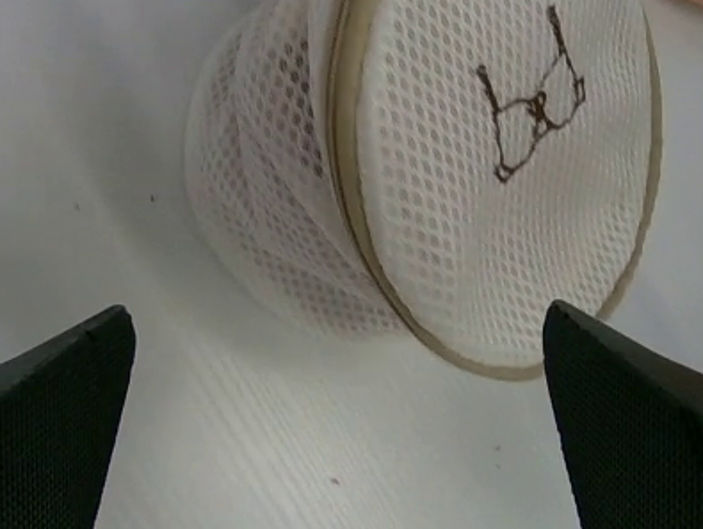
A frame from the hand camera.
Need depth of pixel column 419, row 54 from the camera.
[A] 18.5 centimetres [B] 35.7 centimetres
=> A
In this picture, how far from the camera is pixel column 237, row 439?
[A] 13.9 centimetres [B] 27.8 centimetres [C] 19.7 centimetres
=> B
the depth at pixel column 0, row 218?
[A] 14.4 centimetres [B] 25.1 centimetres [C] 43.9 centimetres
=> B
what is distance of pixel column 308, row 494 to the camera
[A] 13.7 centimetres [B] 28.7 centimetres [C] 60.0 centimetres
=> B
